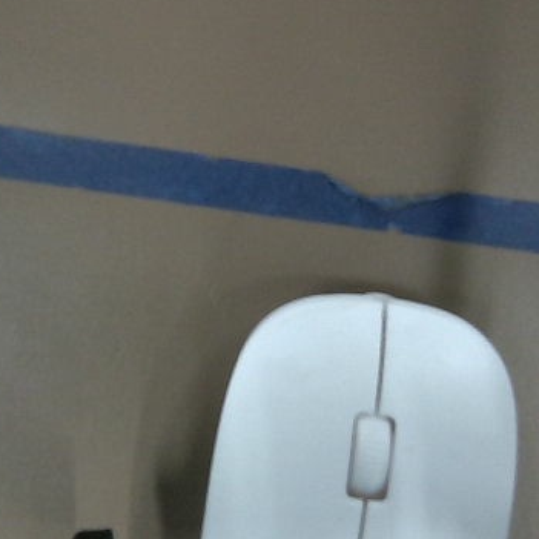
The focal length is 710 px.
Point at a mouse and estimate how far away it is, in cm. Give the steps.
Location: (366, 459)
Endpoints: (212, 463), (512, 502)
Size in the image = √((512 - 212)² + (502 - 463)²) = 303 px
Real size ≈ 5.6 cm
Distance = focal length · real size / size in the image = 710 · 5.6 / 303 = 13.1 cm
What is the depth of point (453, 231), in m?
0.14
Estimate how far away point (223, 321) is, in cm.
14.6
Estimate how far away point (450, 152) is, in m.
0.14
